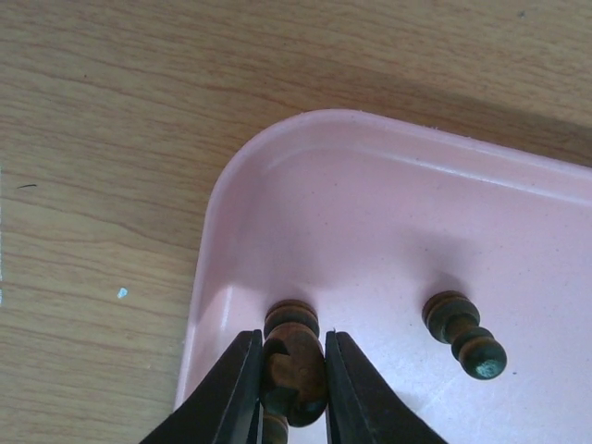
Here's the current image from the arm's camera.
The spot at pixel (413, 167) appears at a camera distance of 103 mm.
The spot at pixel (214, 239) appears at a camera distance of 102 mm.
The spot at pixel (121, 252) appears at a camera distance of 112 mm.
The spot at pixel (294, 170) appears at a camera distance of 103 mm.
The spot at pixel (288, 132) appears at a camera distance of 92 mm.
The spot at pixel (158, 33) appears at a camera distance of 96 mm.
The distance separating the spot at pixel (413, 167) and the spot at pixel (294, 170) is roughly 34 mm.
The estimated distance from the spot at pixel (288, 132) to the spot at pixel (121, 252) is 64 mm.
